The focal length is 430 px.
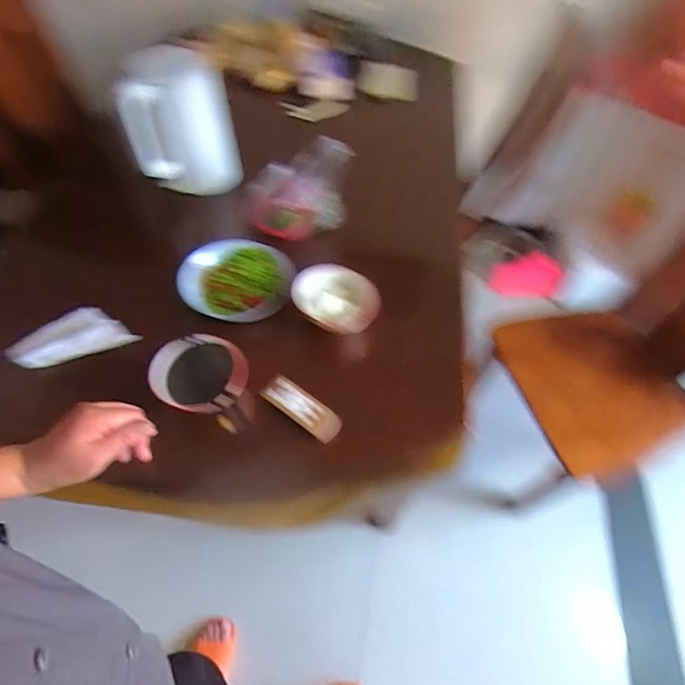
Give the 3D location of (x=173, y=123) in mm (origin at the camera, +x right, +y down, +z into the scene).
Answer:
(-315, -409, 803)

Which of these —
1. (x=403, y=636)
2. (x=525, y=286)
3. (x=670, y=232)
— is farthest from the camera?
(x=525, y=286)

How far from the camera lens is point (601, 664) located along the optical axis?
104.6cm

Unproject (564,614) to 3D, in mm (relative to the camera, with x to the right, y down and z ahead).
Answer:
(582, 712, 1111)

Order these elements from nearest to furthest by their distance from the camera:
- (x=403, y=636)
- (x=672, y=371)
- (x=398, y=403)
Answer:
(x=398, y=403), (x=672, y=371), (x=403, y=636)

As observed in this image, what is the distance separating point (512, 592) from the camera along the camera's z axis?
117.5 centimetres

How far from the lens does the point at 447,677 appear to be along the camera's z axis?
1.107m

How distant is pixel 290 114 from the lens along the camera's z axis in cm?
112.0

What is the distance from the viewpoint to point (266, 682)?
1096mm

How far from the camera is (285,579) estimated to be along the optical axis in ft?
4.075

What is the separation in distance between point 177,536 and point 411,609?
0.704 m

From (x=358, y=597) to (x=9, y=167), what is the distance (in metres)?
1.614

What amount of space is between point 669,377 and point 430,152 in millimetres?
883

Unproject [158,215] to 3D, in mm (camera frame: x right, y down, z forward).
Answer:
(-577, -399, 1350)

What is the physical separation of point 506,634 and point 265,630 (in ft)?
2.136

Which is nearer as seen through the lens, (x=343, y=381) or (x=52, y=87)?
(x=343, y=381)

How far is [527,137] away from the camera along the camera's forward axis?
1.152 m

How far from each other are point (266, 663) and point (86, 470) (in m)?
1.021

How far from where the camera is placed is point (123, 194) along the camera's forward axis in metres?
1.346

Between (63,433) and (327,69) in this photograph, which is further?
(327,69)

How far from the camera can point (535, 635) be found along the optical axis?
111.2cm

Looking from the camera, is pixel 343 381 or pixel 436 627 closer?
pixel 343 381

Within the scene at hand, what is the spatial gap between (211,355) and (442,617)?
1043 millimetres
